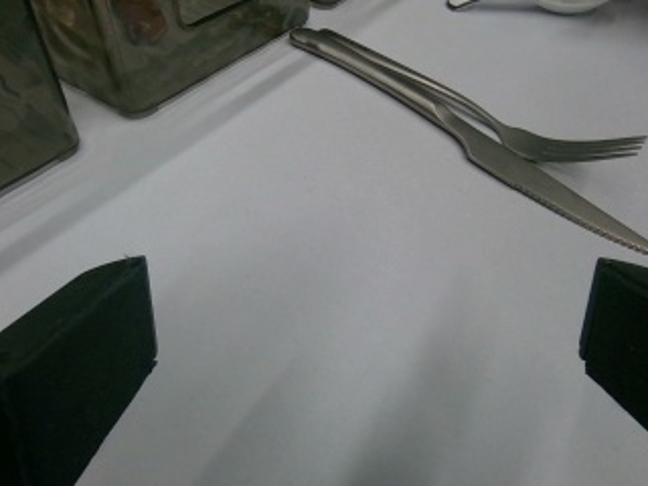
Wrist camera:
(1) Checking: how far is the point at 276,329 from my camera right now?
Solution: 14.9 centimeters
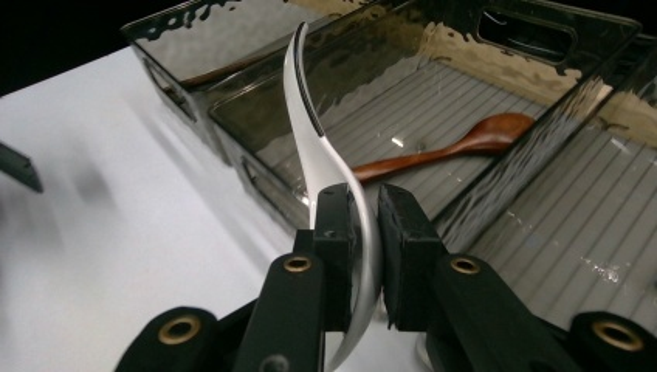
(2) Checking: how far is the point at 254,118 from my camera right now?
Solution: 24.9 centimeters
